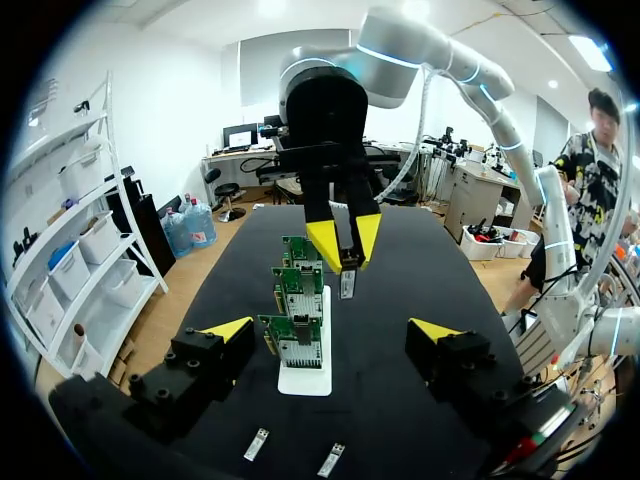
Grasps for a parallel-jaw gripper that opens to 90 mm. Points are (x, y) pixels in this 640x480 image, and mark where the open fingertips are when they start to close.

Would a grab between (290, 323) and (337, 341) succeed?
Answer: No

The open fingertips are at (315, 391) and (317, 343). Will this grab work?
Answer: No

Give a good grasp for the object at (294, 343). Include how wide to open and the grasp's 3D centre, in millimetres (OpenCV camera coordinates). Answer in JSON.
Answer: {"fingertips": [[258, 332], [327, 332]], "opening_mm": 77, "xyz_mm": [-41, 97, 214]}

